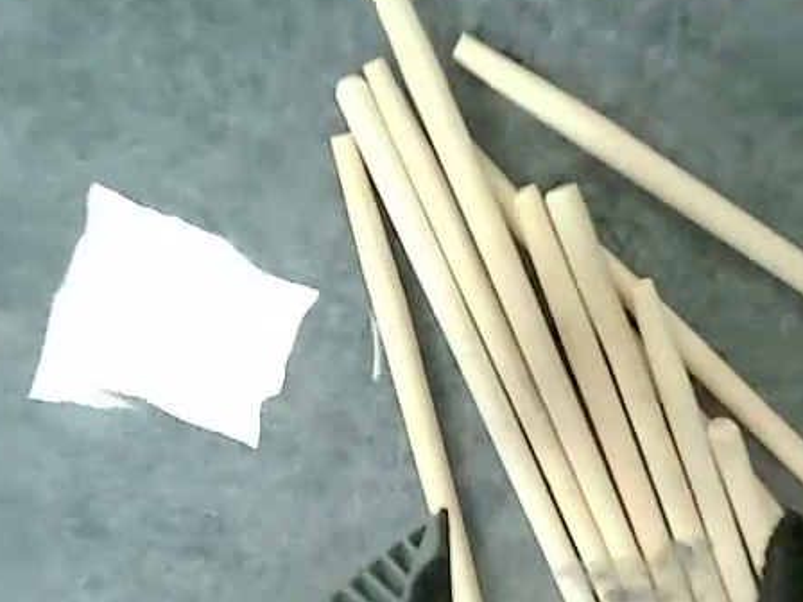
(1) For the white paper scrap and the grey counter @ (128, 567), whose distance to the camera is larger? Use a full sentence.
Solution: Measured from the camera, the farther of the white paper scrap and the grey counter is the grey counter.
(2) need width of the white paper scrap
Use a full sentence.
Solution: The span of the white paper scrap from edge to edge is 37 millimetres.
